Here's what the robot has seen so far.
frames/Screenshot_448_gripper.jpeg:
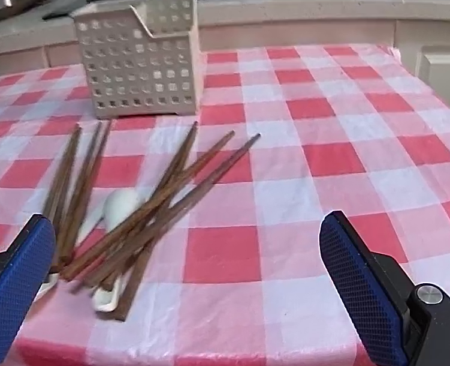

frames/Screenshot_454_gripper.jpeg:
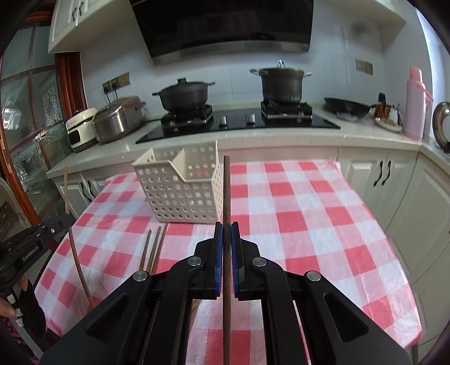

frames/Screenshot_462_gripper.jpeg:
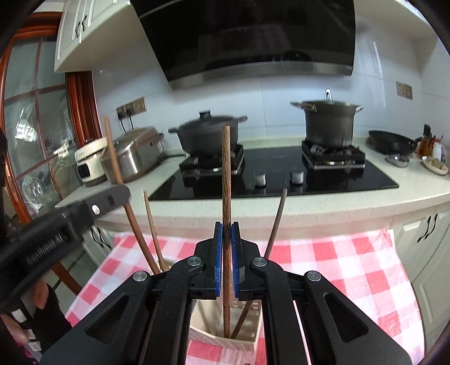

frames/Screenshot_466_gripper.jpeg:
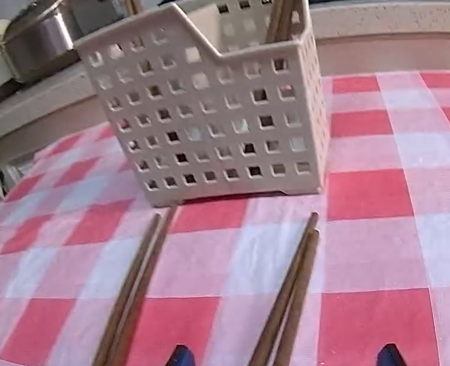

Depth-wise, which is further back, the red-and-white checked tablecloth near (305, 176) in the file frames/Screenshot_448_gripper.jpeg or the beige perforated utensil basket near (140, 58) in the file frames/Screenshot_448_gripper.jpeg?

The beige perforated utensil basket

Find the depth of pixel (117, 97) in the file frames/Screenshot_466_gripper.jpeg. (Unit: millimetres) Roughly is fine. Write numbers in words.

Two hundred fifty-one millimetres

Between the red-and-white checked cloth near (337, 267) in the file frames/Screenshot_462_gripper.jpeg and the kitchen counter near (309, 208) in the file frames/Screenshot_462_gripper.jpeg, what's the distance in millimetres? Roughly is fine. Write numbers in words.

One hundred fifty-three millimetres

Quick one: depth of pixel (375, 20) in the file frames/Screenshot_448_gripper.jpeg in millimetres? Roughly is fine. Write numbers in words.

Six hundred forty-five millimetres

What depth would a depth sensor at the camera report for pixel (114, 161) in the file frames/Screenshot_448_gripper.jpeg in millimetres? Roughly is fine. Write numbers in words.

Three hundred eighty-nine millimetres

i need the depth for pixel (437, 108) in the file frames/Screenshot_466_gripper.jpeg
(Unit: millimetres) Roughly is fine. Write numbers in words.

Three hundred twenty-four millimetres

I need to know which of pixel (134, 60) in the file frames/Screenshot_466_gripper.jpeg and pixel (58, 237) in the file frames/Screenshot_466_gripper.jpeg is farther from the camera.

Pixel (58, 237) in the file frames/Screenshot_466_gripper.jpeg

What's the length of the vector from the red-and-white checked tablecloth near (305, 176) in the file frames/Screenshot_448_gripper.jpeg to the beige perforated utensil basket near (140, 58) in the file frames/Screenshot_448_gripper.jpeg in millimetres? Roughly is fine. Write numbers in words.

Two hundred forty millimetres

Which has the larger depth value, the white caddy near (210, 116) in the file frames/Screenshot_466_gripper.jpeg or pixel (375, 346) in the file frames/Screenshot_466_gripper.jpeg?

The white caddy near (210, 116) in the file frames/Screenshot_466_gripper.jpeg

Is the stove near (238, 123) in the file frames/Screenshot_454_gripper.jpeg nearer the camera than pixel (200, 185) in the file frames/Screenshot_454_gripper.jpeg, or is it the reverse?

Pixel (200, 185) in the file frames/Screenshot_454_gripper.jpeg

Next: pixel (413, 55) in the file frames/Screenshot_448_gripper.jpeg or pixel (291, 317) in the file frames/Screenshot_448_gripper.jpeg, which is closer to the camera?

Pixel (291, 317) in the file frames/Screenshot_448_gripper.jpeg

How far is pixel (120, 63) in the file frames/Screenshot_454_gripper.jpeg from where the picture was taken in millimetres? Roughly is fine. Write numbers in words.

Eight hundred seventeen millimetres

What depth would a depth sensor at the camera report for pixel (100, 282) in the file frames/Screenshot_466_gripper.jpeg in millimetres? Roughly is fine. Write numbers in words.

Two hundred forty-six millimetres

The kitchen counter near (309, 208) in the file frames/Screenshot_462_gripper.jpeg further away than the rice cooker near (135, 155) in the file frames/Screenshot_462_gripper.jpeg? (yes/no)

No

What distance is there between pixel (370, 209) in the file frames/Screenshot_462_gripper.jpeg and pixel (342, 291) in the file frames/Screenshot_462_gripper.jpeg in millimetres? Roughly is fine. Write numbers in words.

One hundred ninety-nine millimetres

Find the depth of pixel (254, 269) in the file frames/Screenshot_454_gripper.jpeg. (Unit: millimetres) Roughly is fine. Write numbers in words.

Seventy-three millimetres

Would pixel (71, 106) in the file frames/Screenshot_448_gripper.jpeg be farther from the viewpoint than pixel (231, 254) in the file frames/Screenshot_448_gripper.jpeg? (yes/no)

Yes

